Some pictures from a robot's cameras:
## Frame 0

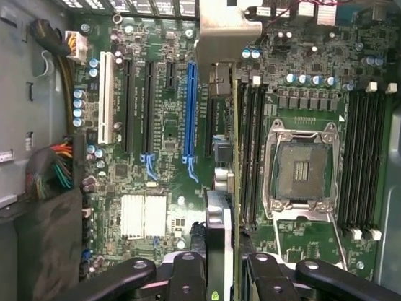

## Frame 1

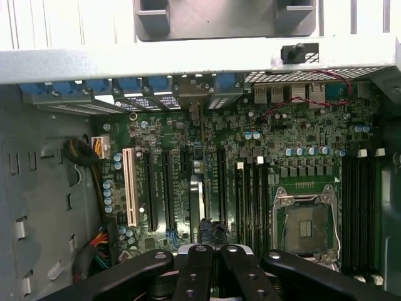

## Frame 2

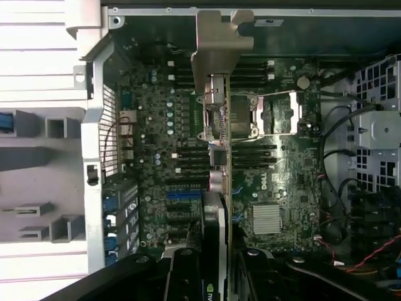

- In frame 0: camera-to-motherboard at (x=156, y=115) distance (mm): 282
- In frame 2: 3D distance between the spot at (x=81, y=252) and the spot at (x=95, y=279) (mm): 387
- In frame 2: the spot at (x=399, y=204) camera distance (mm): 323
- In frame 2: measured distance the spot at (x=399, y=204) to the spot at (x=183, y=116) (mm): 310
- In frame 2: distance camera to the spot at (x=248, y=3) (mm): 249
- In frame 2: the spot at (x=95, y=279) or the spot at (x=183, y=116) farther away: spot at (x=183, y=116)
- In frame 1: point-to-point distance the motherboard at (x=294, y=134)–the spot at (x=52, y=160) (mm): 242
